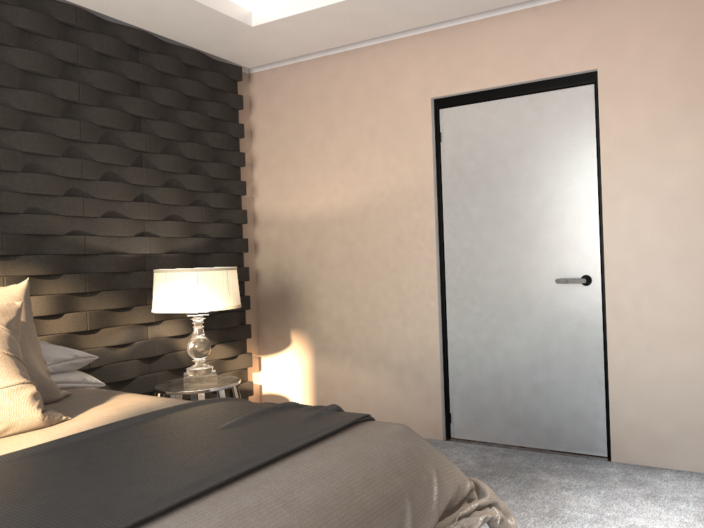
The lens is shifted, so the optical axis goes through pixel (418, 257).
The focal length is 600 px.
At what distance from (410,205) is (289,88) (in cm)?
129

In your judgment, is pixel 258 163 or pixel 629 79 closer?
pixel 629 79

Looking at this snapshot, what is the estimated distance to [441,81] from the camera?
3659 mm

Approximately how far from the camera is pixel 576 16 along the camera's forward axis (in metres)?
3.27

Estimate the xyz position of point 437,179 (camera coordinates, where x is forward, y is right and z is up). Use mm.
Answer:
(3731, 118, 487)

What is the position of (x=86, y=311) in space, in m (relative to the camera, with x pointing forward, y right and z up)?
(3.19, -1.76, -0.28)

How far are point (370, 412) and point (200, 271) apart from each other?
1.49 metres

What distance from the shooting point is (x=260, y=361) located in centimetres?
439

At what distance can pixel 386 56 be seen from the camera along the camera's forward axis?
3.85 m

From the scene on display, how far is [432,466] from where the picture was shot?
1883 millimetres

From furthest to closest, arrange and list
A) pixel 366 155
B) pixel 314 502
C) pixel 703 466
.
pixel 366 155, pixel 703 466, pixel 314 502

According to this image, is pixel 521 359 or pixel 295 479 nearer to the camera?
pixel 295 479

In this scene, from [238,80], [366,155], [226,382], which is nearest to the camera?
[226,382]

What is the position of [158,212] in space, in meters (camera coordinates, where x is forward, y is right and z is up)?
(3.58, -1.54, 0.27)

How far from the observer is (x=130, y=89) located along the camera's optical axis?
345 cm

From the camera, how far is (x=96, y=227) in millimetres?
3240

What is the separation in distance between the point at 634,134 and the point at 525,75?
703 mm

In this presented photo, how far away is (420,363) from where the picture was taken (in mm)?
3761

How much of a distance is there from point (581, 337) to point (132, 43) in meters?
3.03

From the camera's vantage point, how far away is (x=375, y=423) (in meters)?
2.03

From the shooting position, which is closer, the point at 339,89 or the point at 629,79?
the point at 629,79

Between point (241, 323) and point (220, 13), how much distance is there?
1.99 meters

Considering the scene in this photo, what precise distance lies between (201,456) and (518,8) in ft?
9.54
